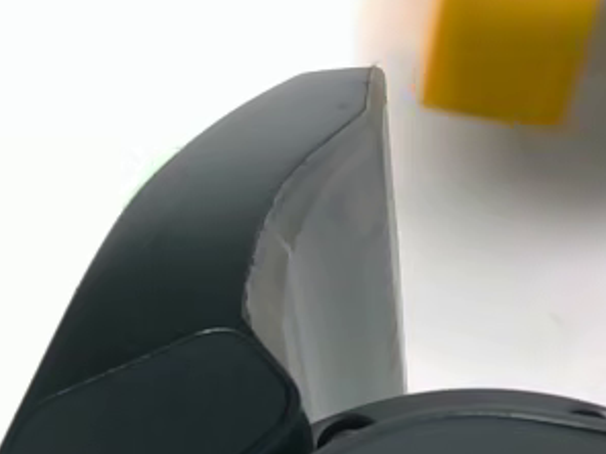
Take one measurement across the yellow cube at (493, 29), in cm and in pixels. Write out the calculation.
True span ≈ 4.2 cm
Edges: (430, 18), (589, 48)
Apparent span = √((589 - 430)² + (48 - 18)²) = 162 px
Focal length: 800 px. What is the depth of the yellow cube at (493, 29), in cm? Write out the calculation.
Distance = focal length · true span / apparent span = 800 · 4.2 / 162 = 20.7 cm
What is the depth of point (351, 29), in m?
0.250
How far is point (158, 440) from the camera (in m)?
0.066
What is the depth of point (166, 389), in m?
0.070
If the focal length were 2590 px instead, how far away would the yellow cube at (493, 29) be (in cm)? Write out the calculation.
Distance = focal length · true span / apparent span = 2590 · 4.2 / 162 = 67.1 cm
